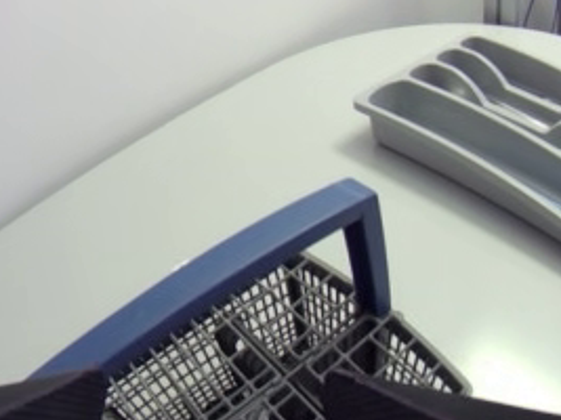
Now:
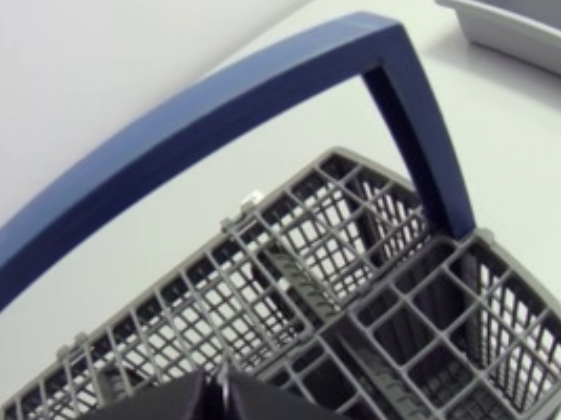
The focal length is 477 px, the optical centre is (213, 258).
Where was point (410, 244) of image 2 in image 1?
[345, 320]
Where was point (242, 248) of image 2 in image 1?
[213, 315]
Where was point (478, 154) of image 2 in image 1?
hidden
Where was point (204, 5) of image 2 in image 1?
[144, 78]
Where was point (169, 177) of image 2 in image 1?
[247, 280]
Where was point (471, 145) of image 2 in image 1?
hidden
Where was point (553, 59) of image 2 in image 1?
[448, 167]
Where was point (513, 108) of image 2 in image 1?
[410, 205]
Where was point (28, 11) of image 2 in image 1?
out of view
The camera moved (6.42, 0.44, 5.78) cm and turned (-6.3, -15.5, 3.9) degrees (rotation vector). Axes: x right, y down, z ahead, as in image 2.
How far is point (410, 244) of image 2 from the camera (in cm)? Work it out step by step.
In image 1: (345, 320)
Lens distortion: too large to triangulate
Estimated depth ≈ 16.0 cm
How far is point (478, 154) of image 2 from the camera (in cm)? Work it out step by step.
In image 1: hidden, so can't triangulate
Estimated depth ≈ 31.1 cm
